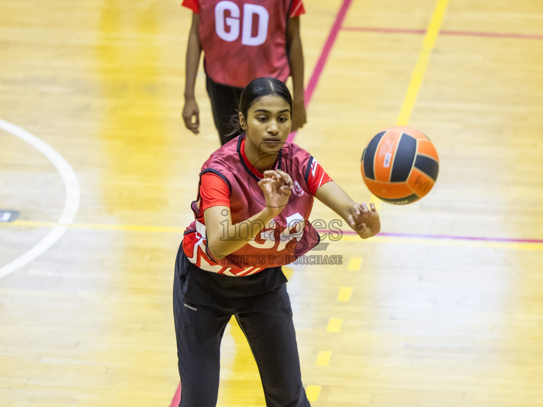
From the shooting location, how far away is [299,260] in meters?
10.4

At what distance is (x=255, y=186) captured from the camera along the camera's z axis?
6.02 m

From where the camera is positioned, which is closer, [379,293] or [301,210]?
[301,210]

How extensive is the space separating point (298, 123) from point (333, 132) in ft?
16.7

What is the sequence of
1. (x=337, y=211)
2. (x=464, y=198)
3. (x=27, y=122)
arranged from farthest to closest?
(x=27, y=122), (x=464, y=198), (x=337, y=211)

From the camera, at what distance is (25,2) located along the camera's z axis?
19318 mm

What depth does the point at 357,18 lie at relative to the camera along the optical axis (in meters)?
18.3

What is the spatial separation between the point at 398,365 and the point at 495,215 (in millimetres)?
2958

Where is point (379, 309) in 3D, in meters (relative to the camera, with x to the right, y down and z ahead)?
(0.70, 0.69, 9.64)

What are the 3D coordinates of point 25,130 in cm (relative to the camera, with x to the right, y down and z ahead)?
(-228, -68, 1384)

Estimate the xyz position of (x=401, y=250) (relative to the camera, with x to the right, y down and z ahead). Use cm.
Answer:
(93, 34, 1071)

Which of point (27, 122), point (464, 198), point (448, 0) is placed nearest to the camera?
point (464, 198)

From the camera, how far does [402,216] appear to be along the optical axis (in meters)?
11.5

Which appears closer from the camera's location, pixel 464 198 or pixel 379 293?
pixel 379 293

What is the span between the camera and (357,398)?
27.3ft

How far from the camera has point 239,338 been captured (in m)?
9.29

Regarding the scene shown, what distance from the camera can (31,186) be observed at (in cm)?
1226

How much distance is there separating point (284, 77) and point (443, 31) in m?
8.15

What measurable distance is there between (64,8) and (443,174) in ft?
26.3

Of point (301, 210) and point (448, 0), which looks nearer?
point (301, 210)

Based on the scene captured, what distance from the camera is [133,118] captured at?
564 inches

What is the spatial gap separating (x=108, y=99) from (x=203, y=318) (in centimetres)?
888

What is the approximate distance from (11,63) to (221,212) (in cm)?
1100
